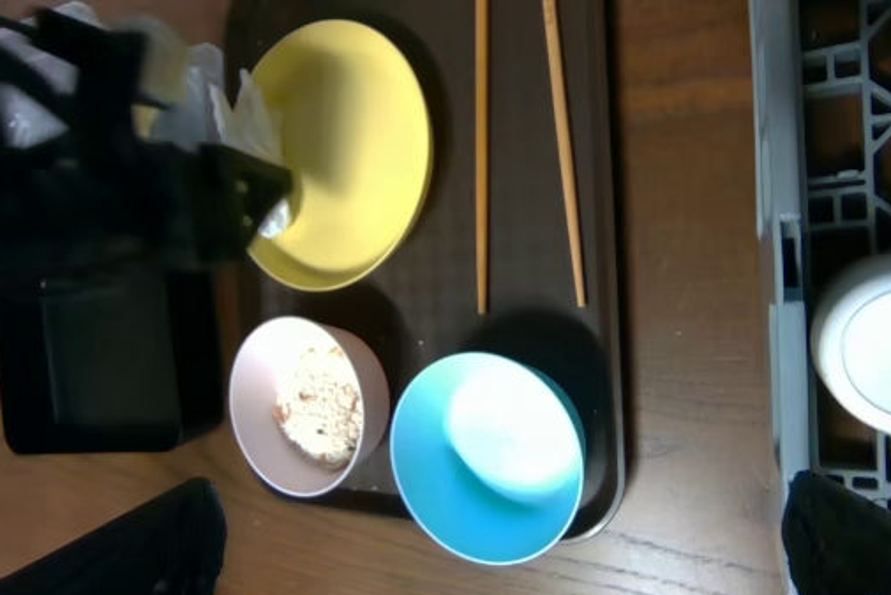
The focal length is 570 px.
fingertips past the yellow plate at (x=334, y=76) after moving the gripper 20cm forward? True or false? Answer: false
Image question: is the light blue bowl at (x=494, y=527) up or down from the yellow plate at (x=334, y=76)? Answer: down
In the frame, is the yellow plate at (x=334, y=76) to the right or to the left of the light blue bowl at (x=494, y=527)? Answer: left
